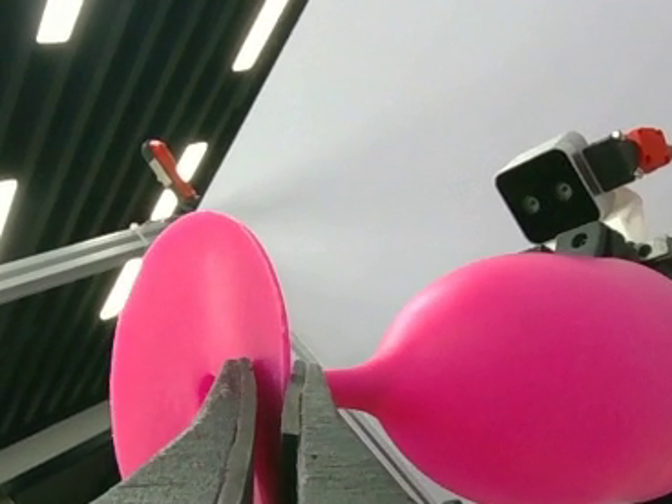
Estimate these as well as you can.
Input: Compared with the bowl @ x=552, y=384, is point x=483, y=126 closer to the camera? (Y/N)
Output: N
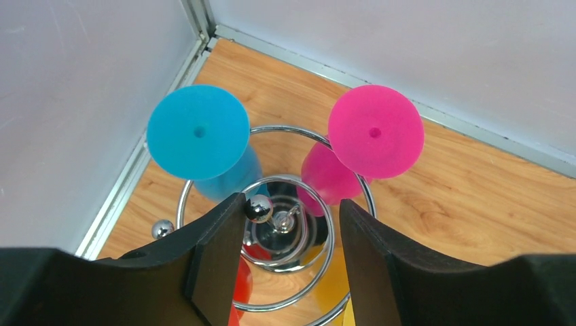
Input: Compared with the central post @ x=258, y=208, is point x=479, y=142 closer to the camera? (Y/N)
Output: N
